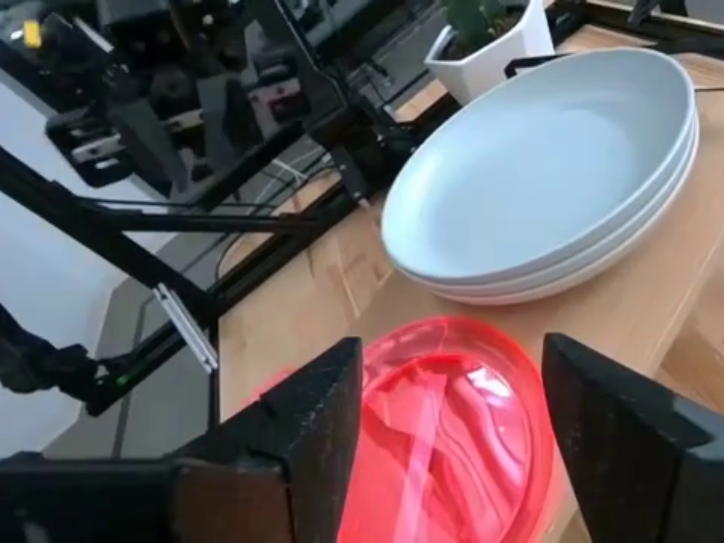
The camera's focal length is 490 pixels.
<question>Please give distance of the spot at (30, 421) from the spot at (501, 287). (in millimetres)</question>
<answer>Approximately 3286 millimetres.</answer>
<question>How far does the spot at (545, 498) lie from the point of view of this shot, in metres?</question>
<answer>0.21 metres or so.</answer>
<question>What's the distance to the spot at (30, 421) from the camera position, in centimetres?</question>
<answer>Estimated at 282 centimetres.</answer>
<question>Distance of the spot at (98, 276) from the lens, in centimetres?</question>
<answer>I'd say 330 centimetres.</answer>
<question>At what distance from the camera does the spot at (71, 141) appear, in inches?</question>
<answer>Depth: 14 inches.</answer>
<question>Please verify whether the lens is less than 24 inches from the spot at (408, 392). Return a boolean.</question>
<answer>true</answer>
